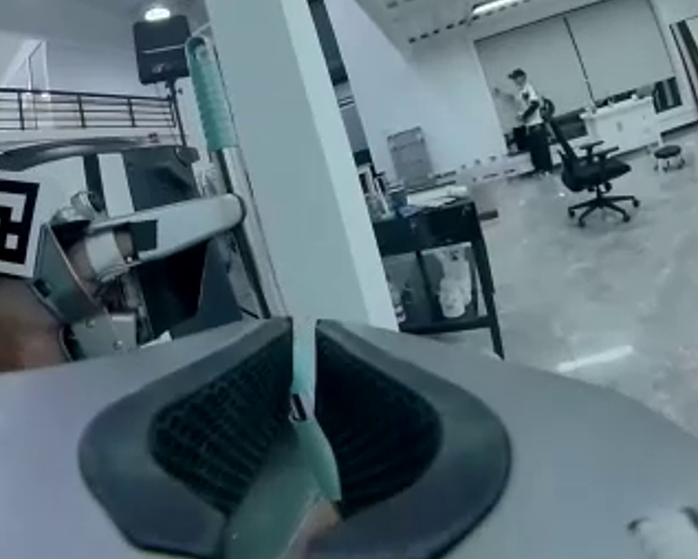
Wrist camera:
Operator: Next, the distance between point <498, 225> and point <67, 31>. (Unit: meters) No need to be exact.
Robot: about 7.97 meters
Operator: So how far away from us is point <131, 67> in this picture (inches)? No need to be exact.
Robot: about 203 inches
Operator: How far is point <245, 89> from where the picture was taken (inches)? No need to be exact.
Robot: about 28 inches
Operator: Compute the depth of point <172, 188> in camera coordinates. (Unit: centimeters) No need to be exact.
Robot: about 82 centimeters
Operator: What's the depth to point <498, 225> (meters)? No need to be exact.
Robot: about 3.54 meters
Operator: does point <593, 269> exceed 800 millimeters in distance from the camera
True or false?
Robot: true
